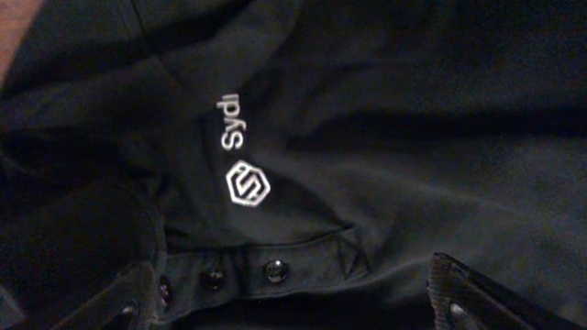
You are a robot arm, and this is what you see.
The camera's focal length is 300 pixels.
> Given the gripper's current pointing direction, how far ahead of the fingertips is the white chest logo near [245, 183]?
69 mm.
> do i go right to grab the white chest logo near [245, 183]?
No.
